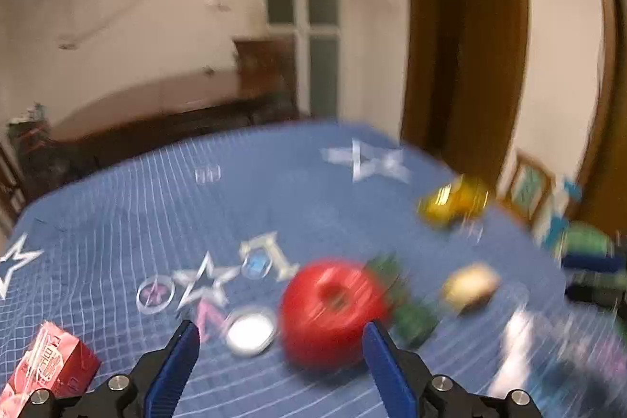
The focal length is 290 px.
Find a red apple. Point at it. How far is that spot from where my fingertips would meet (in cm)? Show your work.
Where the fingertips would meet: at (281, 324), depth ≈ 13.1 cm
Red apple: at (330, 300), depth ≈ 17.5 cm
Forward = object depth - fingertip depth = 17.5 - 13.1 = 4.4 cm
Right of the fingertips ≈ 3.0 cm
Down from the fingertips ≈ -0.2 cm
Straight-line distance = √(forward² + right² + down²) = √(4.4² + 3.0² + (-0.2)²) = 5.3 cm
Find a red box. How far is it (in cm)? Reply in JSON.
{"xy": [56, 363], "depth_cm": 16.1}
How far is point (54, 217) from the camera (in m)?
0.372
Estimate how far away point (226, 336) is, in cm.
22.5
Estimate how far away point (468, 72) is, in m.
1.441
